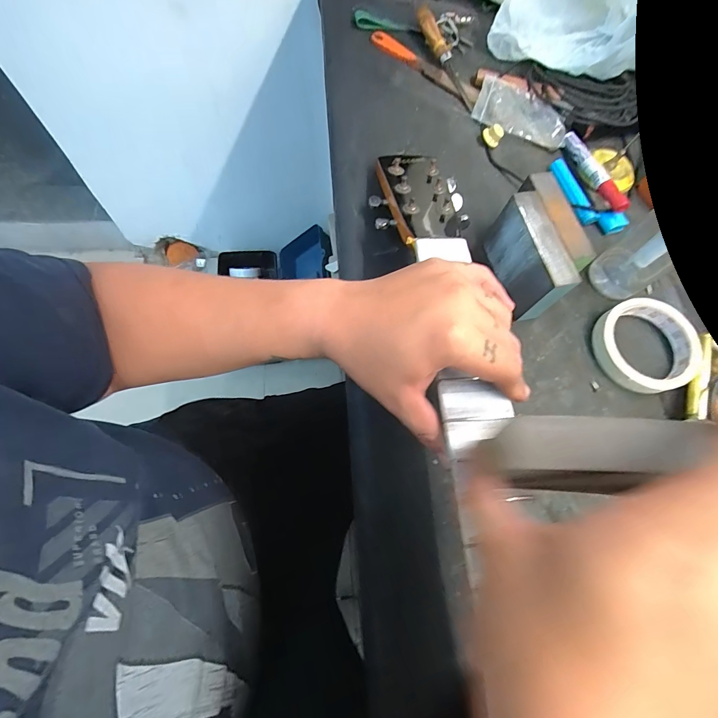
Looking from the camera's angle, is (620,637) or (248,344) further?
(248,344)

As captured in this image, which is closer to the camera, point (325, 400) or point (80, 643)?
point (80, 643)

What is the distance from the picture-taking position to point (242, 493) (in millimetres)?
529

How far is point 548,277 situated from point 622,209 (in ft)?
0.604

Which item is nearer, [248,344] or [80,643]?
[80,643]

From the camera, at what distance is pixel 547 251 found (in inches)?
12.38

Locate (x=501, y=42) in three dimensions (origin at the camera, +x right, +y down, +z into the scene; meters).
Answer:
(0.195, -0.433, 0.494)

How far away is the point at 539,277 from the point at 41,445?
37.6 centimetres

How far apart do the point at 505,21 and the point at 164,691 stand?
0.770 meters

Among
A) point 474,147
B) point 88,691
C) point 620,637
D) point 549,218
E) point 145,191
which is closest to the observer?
point 620,637

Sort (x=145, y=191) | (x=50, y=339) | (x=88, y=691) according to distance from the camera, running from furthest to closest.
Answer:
1. (x=145, y=191)
2. (x=50, y=339)
3. (x=88, y=691)

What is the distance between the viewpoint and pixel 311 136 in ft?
2.805

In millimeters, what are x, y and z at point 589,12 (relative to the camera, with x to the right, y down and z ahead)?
(295, -443, 462)

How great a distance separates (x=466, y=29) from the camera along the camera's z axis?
1.687ft

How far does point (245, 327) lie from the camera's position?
26.5cm

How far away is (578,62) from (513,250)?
343 mm

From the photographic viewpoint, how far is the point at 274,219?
1.109 m

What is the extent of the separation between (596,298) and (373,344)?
0.295 metres

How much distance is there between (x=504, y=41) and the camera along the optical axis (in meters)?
0.491

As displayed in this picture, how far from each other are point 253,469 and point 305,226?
2.667 feet

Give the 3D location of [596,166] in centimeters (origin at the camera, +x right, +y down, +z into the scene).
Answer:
(27.8, -22.5, 42.3)

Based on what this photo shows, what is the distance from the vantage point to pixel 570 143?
44.8cm

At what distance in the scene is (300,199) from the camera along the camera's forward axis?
104.6cm
